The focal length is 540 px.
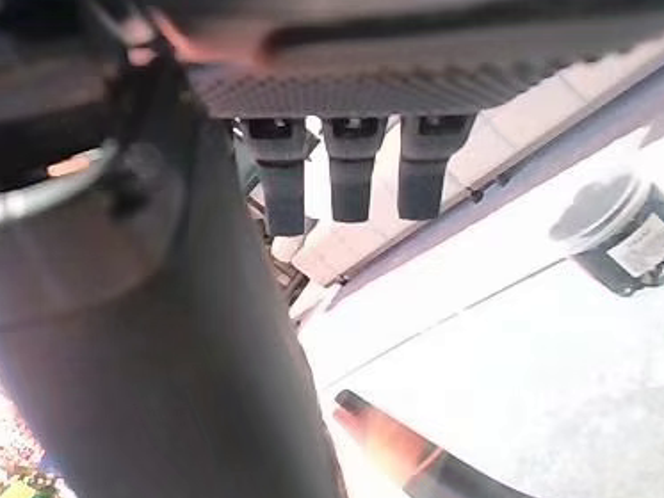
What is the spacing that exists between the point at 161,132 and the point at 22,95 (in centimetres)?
1.3

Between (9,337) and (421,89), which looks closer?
(9,337)

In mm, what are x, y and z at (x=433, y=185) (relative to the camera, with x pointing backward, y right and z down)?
(-154, 29, -18)

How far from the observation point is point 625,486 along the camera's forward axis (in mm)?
212

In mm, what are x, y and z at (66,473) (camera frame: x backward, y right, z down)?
(-58, -30, 26)

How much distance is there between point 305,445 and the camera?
0.249 ft

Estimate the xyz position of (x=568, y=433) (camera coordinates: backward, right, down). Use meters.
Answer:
(-0.254, 0.111, 0.087)

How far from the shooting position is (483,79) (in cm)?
6.4

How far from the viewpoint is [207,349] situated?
5.9 cm

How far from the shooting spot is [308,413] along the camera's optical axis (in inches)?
3.04

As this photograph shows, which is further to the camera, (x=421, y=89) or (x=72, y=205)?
(x=421, y=89)

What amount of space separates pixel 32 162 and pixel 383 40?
37mm

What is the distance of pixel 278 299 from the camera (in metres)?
0.072

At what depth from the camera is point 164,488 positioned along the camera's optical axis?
2.51 inches

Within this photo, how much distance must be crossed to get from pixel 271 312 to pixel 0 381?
1.23 inches

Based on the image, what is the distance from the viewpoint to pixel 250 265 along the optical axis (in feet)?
0.211

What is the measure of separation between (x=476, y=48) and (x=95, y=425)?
57 mm

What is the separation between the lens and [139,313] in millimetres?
54

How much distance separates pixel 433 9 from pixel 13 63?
3.9 cm
